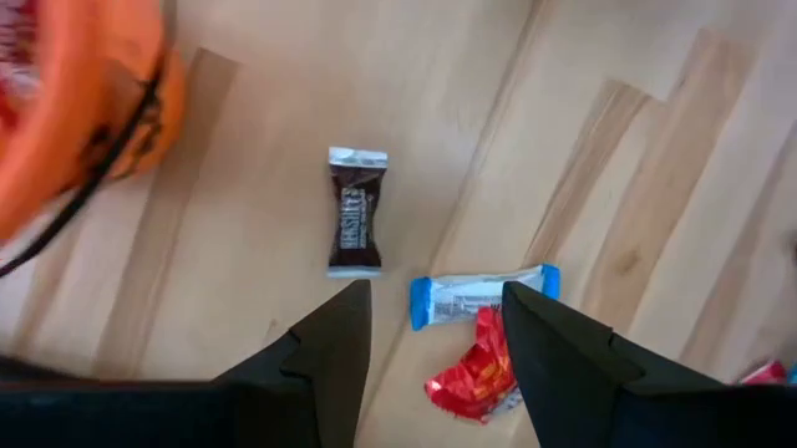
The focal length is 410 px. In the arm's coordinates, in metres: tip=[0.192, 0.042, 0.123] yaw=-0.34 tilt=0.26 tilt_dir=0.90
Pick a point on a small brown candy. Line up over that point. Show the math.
Small brown candy: pixel (355, 224)
Where the gripper would land: (400, 237)
Error right in the image ≈ -0.027 m
Error up in the image ≈ 0.010 m
Image right, in the arm's axes = (cos(yaw), sin(yaw)) = (cos(-0.34), sin(-0.34)) = (0.943, -0.333)
Image up, in the arm's axes = (-sin(yaw), cos(yaw)) = (0.333, 0.943)
Move = error right × image right + error up × image up = -0.027 × (0.943, -0.333) + 0.010 × (0.333, 0.943) = (-0.022, 0.018) m
Target = tip + move = (0.192, 0.042) + (-0.022, 0.018) = (0.170, 0.060) m
Length of the move = √((-0.022)² + 0.018²) = 0.028 m
Lined up before moving (within 0.02 m)? 0.028 ≥ 0.02, so no
